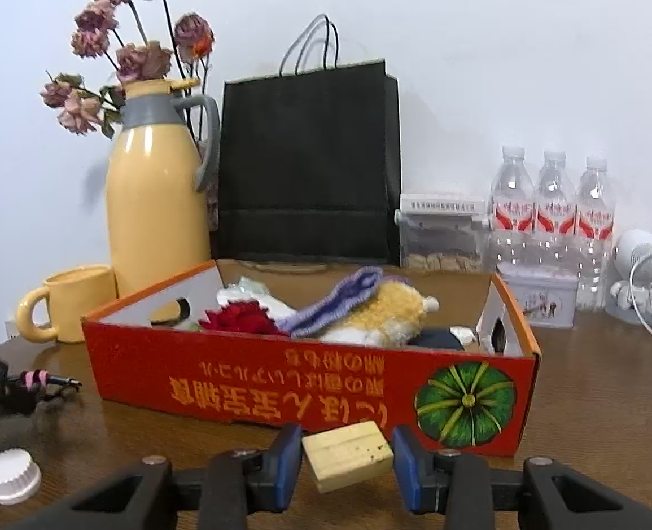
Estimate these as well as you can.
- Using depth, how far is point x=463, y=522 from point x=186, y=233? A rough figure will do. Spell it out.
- twenty inches
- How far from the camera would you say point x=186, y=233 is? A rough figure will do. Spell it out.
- twenty inches
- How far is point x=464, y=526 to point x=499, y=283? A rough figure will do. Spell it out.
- fourteen inches
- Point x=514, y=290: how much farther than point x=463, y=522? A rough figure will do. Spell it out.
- sixteen inches
